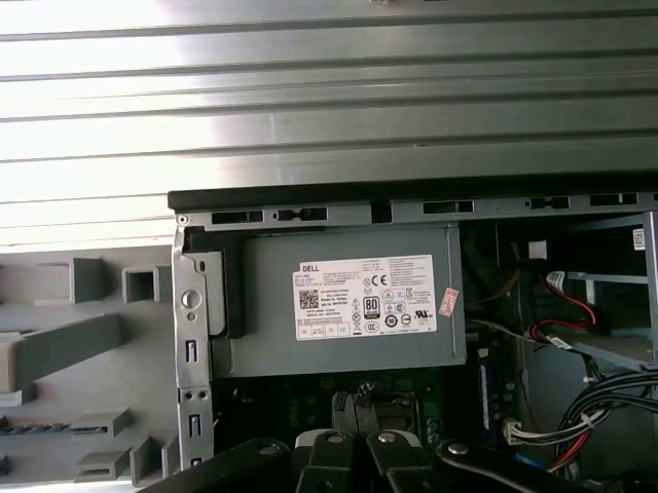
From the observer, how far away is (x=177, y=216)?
21.3 cm

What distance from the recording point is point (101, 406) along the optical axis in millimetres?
367

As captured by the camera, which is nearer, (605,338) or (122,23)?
(605,338)

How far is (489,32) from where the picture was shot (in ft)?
1.286

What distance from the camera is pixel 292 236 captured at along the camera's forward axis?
0.734ft

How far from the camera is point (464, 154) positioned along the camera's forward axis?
387mm

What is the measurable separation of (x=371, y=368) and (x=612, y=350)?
16.3 centimetres

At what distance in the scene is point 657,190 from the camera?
22.0 cm

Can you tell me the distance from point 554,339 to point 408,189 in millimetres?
180

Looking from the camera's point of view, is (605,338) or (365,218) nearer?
(365,218)

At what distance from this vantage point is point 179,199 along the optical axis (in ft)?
0.682

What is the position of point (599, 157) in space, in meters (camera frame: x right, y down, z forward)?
(0.263, -0.091, 0.389)

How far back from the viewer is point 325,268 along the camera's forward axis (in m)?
0.224

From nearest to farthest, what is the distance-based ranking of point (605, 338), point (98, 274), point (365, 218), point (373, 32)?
point (365, 218) < point (605, 338) < point (98, 274) < point (373, 32)

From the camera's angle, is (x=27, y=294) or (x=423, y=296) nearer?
(x=423, y=296)

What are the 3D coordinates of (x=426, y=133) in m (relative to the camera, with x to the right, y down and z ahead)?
(0.094, -0.114, 0.387)

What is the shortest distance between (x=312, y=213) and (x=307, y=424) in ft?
0.713

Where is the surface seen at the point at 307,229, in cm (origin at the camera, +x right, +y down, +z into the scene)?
(-1.1, -1.2, 22.1)

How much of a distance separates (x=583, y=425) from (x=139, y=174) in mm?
435

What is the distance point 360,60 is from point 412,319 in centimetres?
27.6

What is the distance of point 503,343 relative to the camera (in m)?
0.366

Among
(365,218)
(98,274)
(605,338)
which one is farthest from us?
(98,274)

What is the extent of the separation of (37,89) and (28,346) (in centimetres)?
26.9
